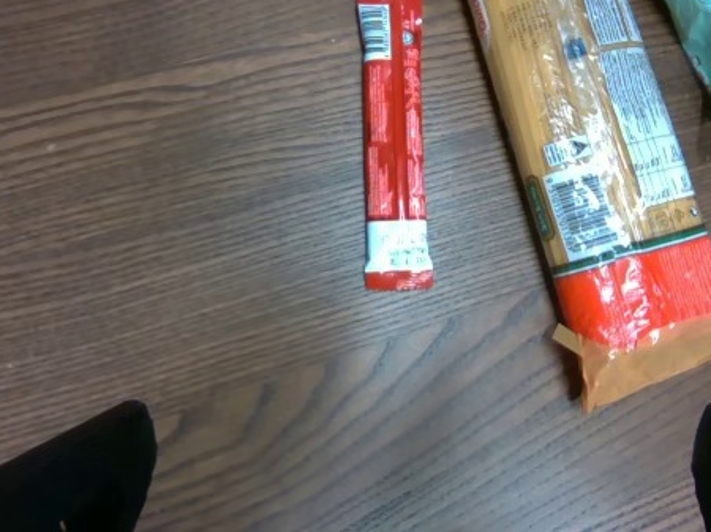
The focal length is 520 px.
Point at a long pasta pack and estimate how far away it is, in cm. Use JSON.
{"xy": [645, 303], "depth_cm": 24.5}
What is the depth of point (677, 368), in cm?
26.4
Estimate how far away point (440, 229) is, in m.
0.265
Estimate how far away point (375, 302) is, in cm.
25.6
